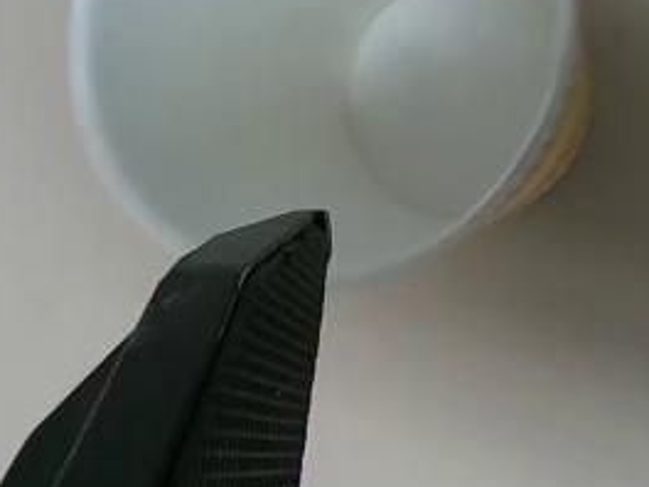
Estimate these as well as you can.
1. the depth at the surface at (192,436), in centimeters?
6.7
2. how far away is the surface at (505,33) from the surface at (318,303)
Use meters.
0.112
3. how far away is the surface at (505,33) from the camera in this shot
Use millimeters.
195
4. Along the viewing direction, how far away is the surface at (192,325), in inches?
2.9
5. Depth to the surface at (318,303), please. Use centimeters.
10.2
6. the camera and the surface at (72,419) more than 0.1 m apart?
Nope
